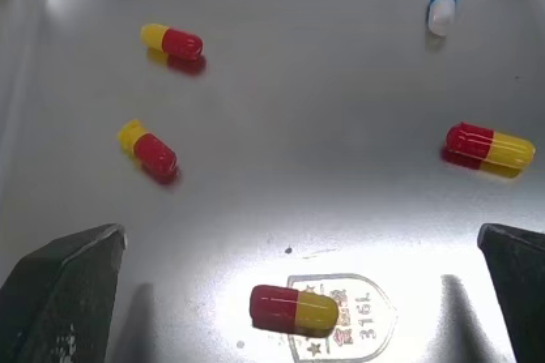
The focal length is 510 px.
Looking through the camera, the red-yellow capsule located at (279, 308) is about 4.3 in away.
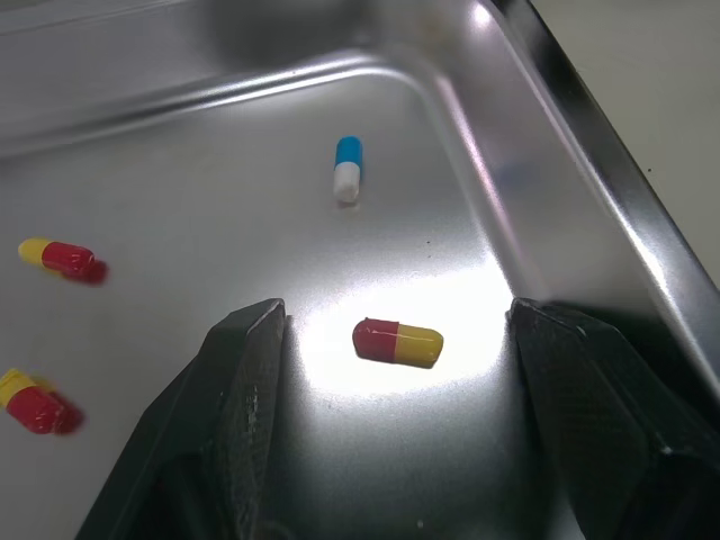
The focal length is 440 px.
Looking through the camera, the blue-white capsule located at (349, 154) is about 4.7 in away.
